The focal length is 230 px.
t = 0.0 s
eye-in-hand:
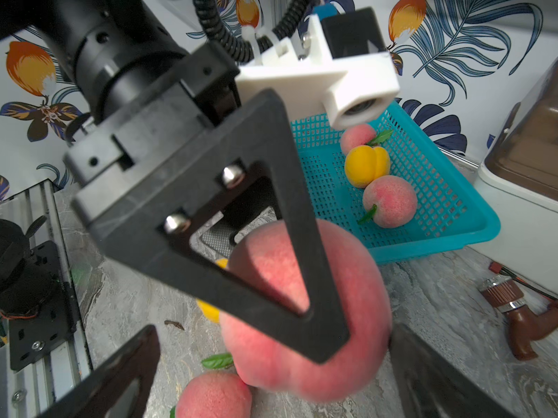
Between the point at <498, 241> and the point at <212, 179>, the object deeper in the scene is the point at <498, 241>.
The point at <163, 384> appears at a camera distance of 0.30 meters.
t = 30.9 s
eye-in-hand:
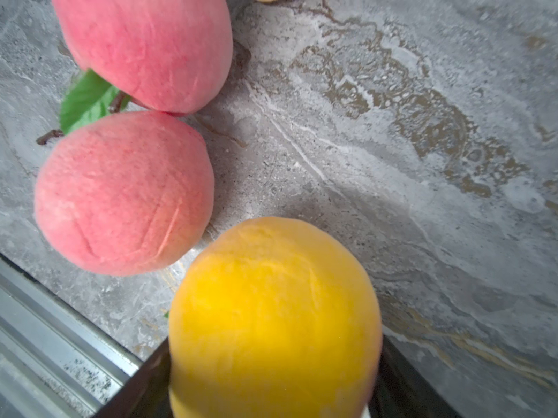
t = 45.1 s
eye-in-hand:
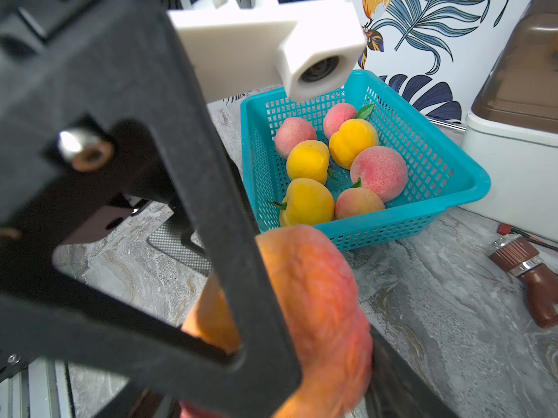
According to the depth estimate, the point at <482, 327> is 0.25 meters from the camera.
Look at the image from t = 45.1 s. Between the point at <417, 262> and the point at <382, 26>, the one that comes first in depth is the point at <417, 262>.
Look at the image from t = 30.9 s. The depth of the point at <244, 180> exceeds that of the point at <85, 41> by 0.06 meters.
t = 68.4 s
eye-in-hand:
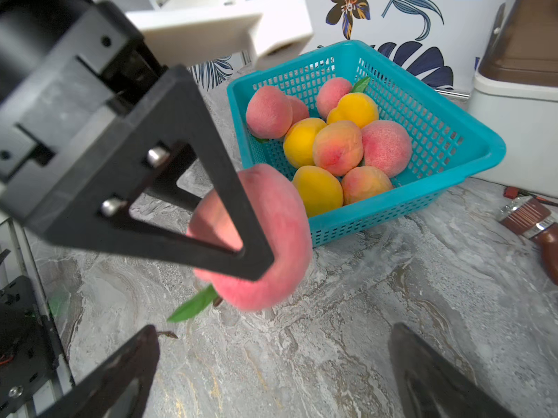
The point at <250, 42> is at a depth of 0.11 meters.
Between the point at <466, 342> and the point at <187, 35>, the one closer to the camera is the point at <187, 35>.
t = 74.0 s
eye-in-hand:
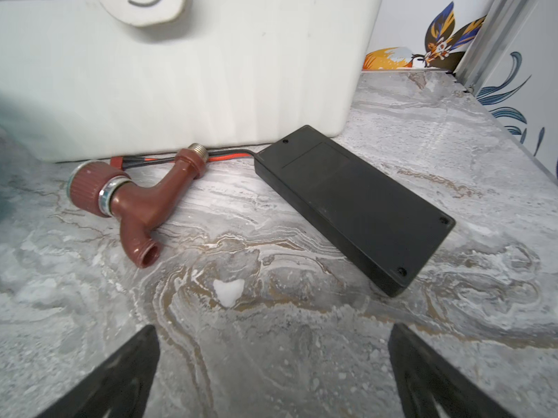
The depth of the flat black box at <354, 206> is 0.17 meters.
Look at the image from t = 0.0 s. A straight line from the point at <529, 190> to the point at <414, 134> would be 0.17 meters long.
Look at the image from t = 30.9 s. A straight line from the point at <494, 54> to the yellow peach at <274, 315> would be 0.15 meters long.
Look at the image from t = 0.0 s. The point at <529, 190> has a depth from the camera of 0.27 meters.
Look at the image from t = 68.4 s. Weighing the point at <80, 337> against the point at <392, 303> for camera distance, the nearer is the point at <392, 303>.
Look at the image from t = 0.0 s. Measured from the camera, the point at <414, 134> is 0.40 meters away.
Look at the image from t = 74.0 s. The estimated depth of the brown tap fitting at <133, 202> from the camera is 0.17 meters.
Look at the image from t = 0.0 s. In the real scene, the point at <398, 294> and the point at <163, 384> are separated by 0.33 meters, point to point.
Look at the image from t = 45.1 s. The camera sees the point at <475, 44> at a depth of 0.40 meters.
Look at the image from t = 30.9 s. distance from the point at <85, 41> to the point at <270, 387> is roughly 0.12 meters
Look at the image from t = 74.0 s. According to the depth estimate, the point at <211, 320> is 0.15 meters from the camera.
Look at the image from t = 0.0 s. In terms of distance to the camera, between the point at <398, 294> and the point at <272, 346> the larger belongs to the point at <398, 294>.
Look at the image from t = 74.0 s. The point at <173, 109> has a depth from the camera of 0.19 meters.
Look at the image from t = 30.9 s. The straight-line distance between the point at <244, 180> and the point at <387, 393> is 0.11 meters.
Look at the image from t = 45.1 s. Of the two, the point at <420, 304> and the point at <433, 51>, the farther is the point at <433, 51>.
